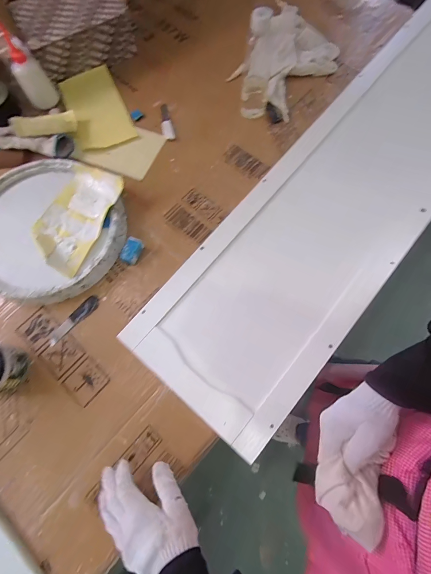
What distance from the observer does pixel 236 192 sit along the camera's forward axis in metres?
0.617

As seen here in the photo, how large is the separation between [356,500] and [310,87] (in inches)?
30.72

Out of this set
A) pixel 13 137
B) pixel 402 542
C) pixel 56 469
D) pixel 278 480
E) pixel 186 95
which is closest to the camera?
pixel 402 542

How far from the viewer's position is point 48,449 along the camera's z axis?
455 millimetres

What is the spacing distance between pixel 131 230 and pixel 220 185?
0.690 ft

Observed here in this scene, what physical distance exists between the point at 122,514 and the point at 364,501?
291mm

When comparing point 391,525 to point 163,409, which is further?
point 163,409

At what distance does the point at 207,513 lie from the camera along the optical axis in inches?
41.07

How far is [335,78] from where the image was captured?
673mm

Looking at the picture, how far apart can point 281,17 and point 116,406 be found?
0.873 meters

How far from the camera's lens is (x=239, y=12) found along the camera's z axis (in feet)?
2.899

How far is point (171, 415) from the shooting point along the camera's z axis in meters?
0.481

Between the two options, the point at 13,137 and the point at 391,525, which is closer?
the point at 391,525

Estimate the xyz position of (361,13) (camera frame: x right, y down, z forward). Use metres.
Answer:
(0.369, -0.695, 0.741)

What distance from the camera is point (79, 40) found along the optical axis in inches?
24.47

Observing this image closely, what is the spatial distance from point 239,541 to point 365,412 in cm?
100.1

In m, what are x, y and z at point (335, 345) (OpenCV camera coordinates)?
(0.199, 0.098, 0.485)

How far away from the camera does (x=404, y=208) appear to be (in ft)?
1.963

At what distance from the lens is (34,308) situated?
0.527 meters

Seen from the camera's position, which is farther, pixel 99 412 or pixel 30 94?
pixel 30 94

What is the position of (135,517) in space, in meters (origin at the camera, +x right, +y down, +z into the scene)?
(-0.098, 0.284, 0.352)

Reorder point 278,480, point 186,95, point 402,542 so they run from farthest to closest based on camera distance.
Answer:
point 278,480 > point 186,95 > point 402,542

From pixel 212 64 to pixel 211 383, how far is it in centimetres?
75.4
